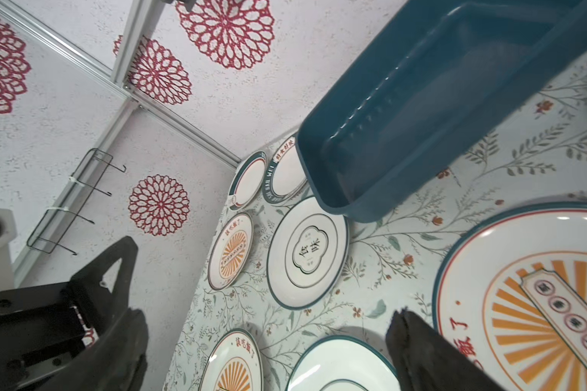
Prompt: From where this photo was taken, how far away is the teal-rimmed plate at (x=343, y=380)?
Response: roughly 11.4 in

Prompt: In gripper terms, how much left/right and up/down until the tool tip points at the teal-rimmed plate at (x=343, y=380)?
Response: right: 3.2 in / down: 9.2 in

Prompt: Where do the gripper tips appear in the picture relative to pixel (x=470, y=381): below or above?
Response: above

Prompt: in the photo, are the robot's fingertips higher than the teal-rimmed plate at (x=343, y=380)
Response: yes

